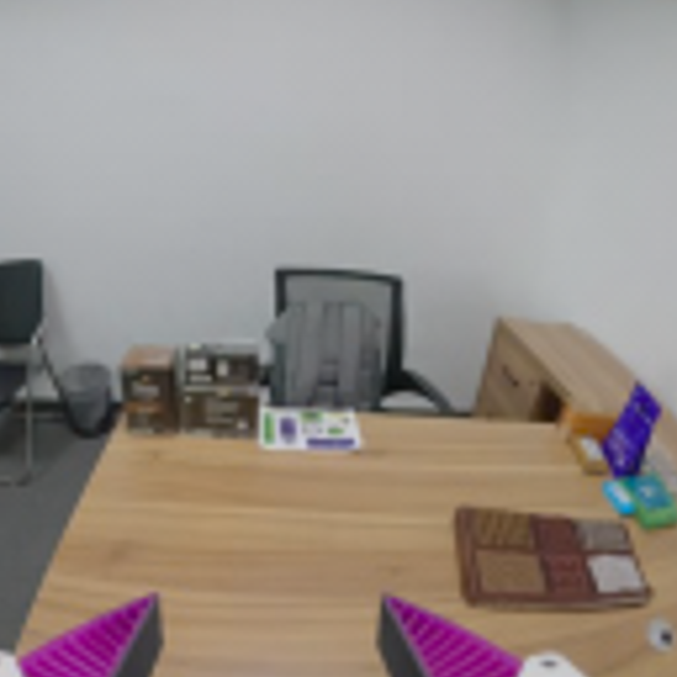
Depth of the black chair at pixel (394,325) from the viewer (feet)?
Its depth is about 4.8 ft.
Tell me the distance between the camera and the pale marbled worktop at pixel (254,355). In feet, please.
I can't see the pale marbled worktop here.
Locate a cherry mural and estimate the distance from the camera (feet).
No cherry mural in view, so I can't say.
